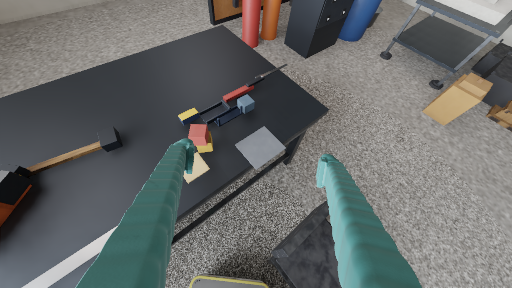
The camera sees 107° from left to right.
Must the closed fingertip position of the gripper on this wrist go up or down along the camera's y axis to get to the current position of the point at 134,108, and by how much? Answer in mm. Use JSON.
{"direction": "up", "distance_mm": 251}

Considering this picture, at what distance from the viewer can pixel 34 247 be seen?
79.0 centimetres

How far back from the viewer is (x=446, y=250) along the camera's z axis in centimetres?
168.8

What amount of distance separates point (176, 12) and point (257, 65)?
3035mm

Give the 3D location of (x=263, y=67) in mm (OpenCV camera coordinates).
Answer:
(59, -604, 1504)

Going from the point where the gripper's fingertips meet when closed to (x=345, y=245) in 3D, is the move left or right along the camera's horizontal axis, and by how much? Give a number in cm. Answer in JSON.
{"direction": "right", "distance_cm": 4.7}

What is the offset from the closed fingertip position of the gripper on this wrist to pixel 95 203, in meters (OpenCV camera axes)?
(-0.755, 0.253, 0.594)

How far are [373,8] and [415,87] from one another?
54.12 inches

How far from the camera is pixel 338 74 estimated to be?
287.2 cm

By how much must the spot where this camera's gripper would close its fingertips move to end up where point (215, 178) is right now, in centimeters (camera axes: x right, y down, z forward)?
(-21.3, 15.5, 69.9)

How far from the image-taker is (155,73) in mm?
1383

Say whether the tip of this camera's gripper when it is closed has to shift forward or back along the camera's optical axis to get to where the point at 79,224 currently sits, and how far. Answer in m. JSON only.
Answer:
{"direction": "forward", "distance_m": 0.544}

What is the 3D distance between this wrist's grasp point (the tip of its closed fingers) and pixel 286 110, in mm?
1035

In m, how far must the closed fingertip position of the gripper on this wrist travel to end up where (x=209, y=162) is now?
0.790

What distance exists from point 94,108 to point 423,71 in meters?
4.253

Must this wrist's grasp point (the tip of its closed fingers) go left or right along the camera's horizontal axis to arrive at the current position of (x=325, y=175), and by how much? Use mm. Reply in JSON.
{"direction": "right", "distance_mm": 95}

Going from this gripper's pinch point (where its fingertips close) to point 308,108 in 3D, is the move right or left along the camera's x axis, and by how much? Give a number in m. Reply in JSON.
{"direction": "right", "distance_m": 0.360}

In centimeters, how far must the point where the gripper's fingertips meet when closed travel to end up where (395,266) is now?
23.3

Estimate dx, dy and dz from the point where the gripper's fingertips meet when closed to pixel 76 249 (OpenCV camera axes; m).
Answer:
(-0.751, 0.415, 0.495)

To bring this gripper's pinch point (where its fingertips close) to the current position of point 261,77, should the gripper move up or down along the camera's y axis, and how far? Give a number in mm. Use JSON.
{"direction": "up", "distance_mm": 504}
